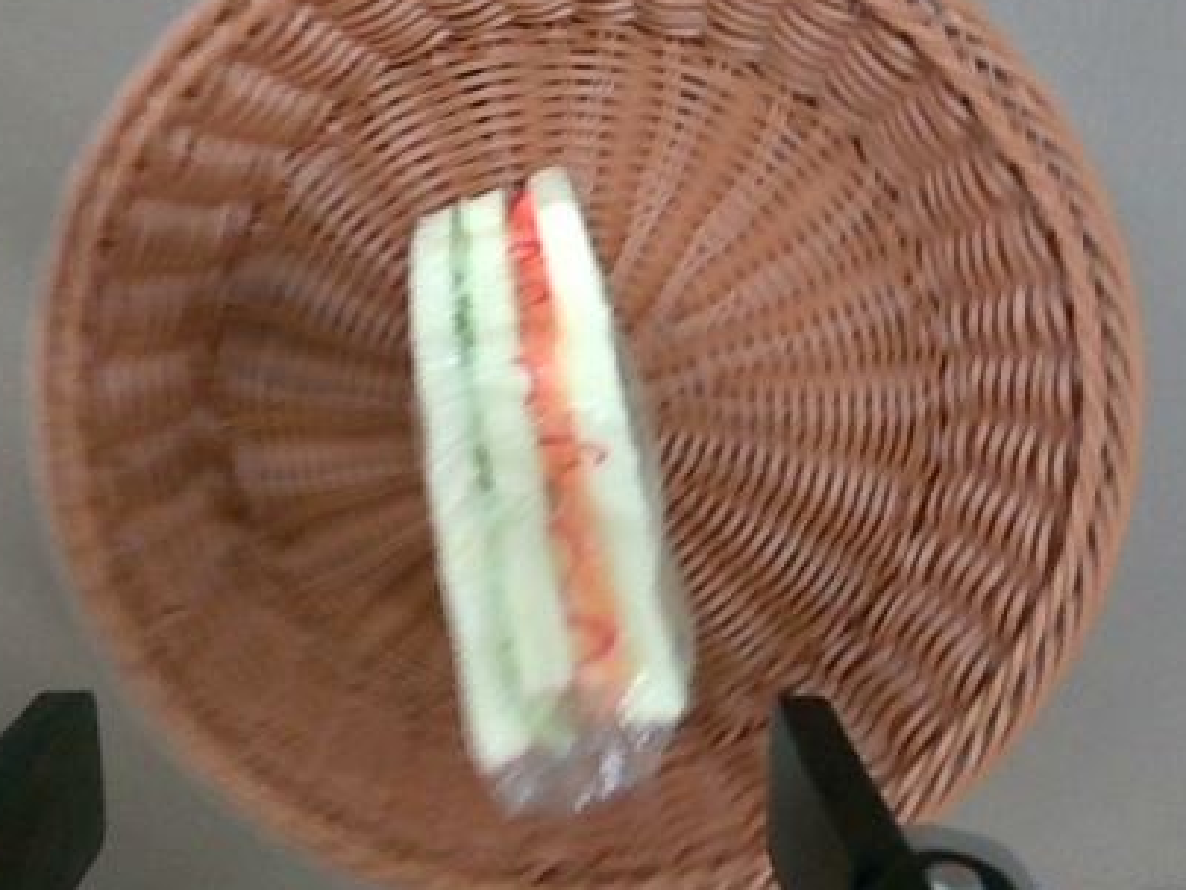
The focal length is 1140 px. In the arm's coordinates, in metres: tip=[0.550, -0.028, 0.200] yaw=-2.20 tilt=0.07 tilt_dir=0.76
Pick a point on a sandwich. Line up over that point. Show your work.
Sandwich: at (538, 477)
Where the gripper would land: (497, 520)
Error right in the picture ≈ 0.009 m
Error up in the picture ≈ 0.009 m
Picture right, in the arm's axes = (cos(yaw), sin(yaw)) = (cos(-2.20), sin(-2.20)) = (-0.589, -0.808)
Picture up, in the arm's axes = (-sin(yaw), cos(yaw)) = (0.808, -0.589)
Move = error right × picture right + error up × picture up = 0.009 × (-0.589, -0.808) + 0.009 × (0.808, -0.589) = (0.002, -0.013) m
New position = tip + move = (0.550, -0.028) + (0.002, -0.013) = (0.552, -0.041) m
Distance to move = √(0.002² + (-0.013)²) = 0.013 m
Lined up already (within 0.02 m)? 0.013 < 0.02, so yes
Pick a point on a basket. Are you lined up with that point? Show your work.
Basket: at (902, 218)
Where the gripper would land: (497, 520)
Error right in the picture ≈ 0.109 m
Error up in the picture ≈ 0.063 m
Picture right, in the arm's axes = (cos(yaw), sin(yaw)) = (cos(-2.20), sin(-2.20)) = (-0.589, -0.808)
Picture up, in the arm's axes = (-sin(yaw), cos(yaw)) = (0.808, -0.589)
Move = error right × picture right + error up × picture up = 0.109 × (-0.589, -0.808) + 0.063 × (0.808, -0.589) = (-0.013, -0.125) m
New position = tip + move = (0.550, -0.028) + (-0.013, -0.125) = (0.537, -0.153) m
Distance to move = √((-0.013)² + (-0.125)²) = 0.126 m
Lined up (within 0.02 m)? 0.126 ≥ 0.02, so no
